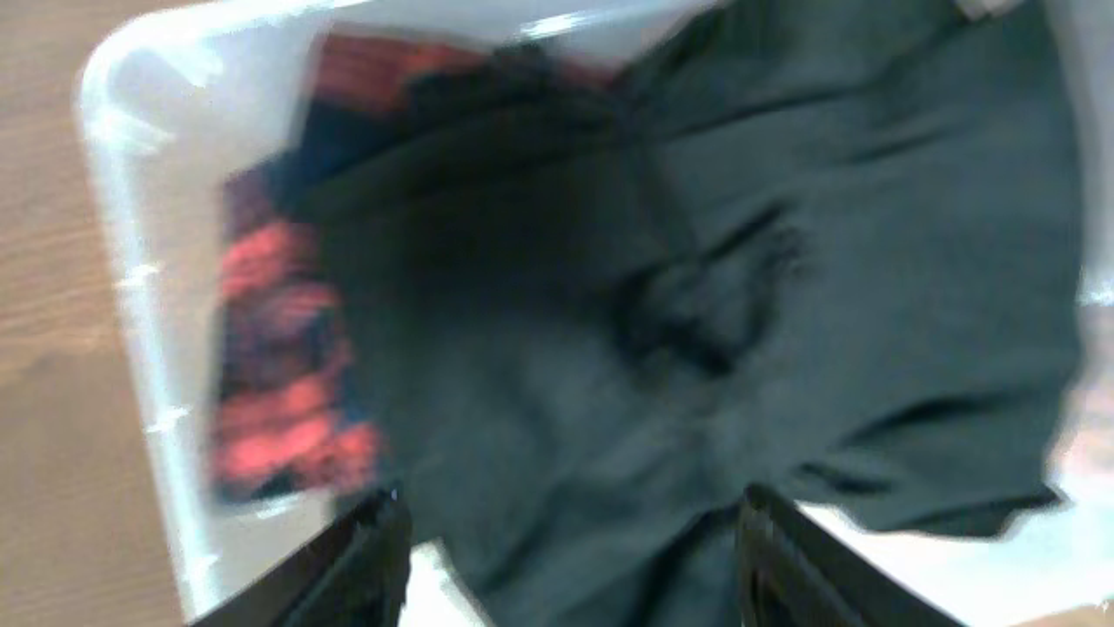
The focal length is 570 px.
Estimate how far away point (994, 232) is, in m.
0.208
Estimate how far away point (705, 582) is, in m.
0.181
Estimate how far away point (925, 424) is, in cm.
20.7
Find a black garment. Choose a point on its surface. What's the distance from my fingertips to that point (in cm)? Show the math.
Where the fingertips would meet: at (555, 514), depth ≈ 9.5 cm
Black garment: at (702, 276), depth ≈ 19.7 cm
Forward = object depth − fingertip depth = 19.7 − 9.5 = 10.2 cm
Right of the fingertips ≈ 5.0 cm
Down from the fingertips ≈ -4.7 cm
Total distance = √(forward² + right² + down²) = √(10.2² + 5.0² + (-4.7)²) = 12.3 cm
